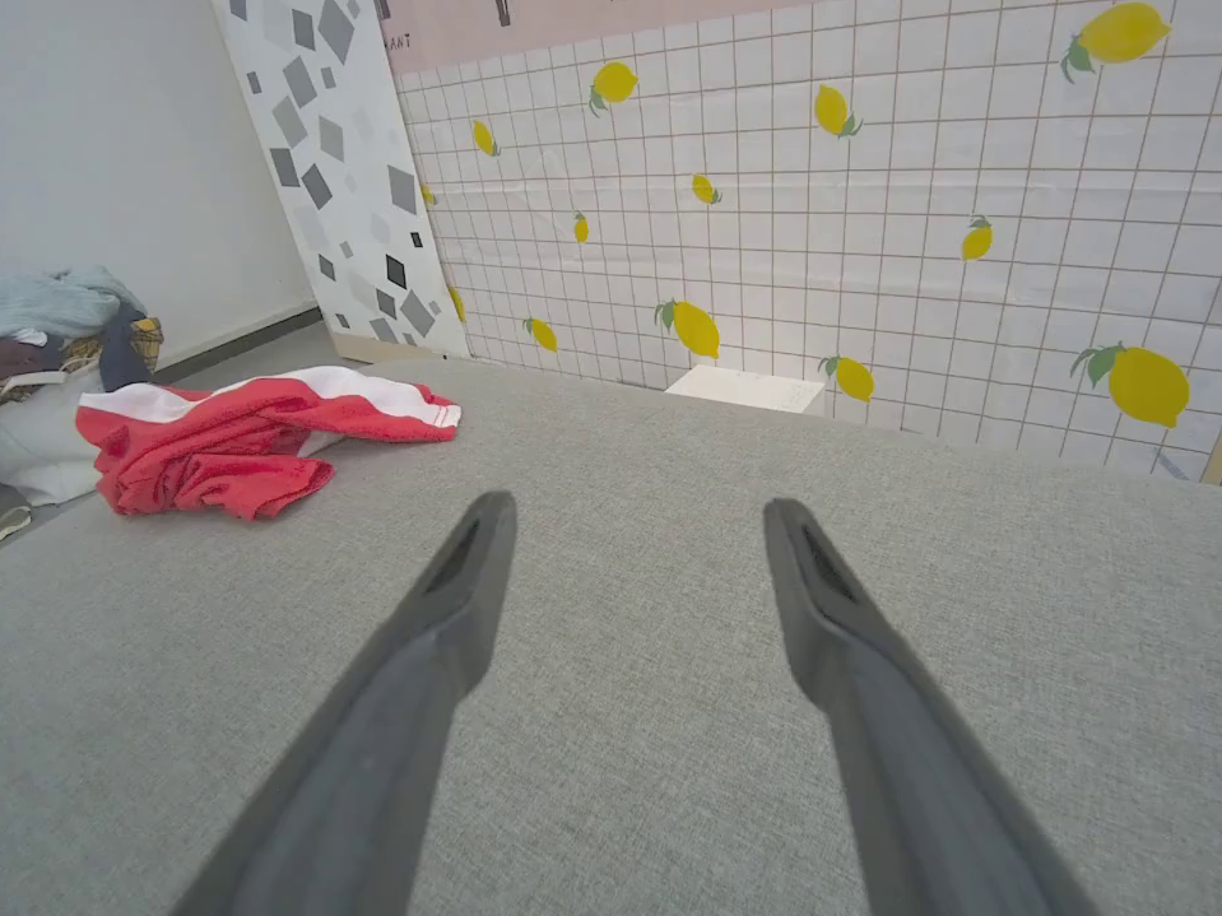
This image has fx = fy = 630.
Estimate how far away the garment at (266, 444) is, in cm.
41.8
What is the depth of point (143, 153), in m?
1.572
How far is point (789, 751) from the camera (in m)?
0.212
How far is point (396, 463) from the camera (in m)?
0.424
